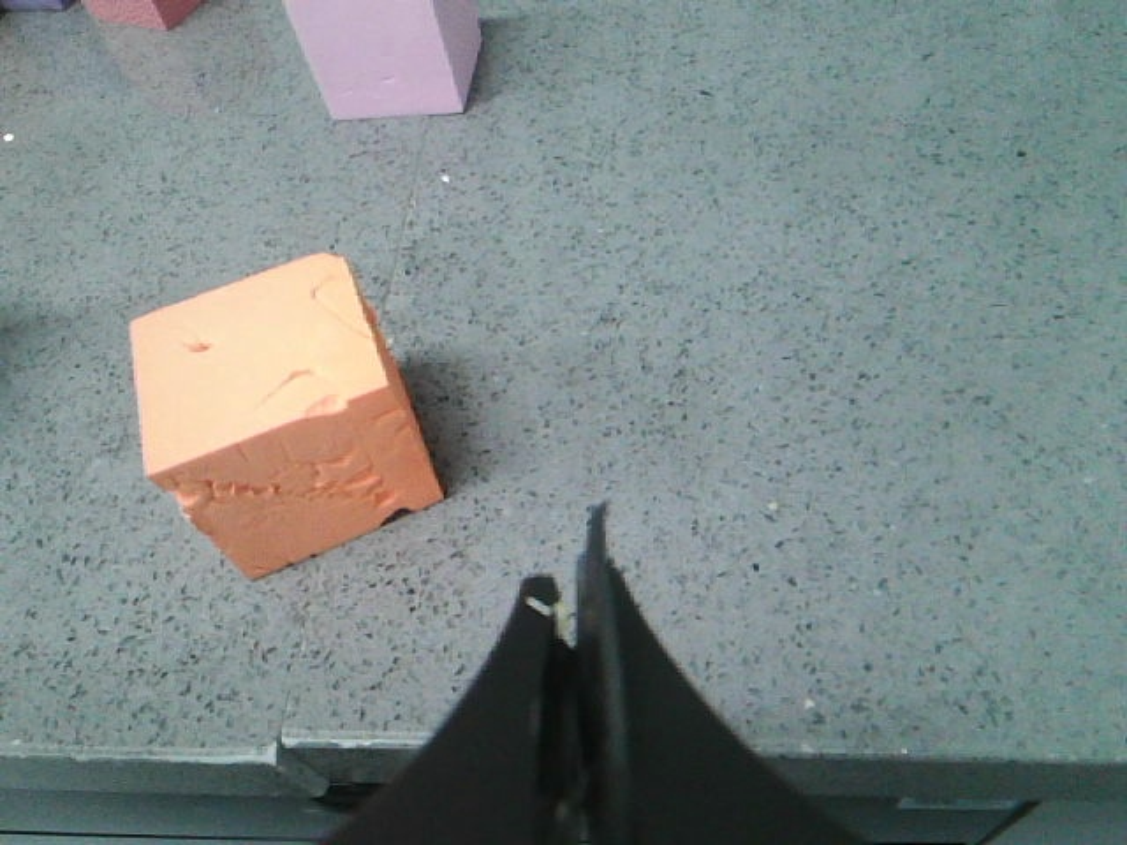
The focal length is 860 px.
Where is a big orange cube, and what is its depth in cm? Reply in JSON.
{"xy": [282, 412], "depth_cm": 22.2}
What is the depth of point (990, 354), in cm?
27.5
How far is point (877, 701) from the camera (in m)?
0.217
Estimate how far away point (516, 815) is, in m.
0.064
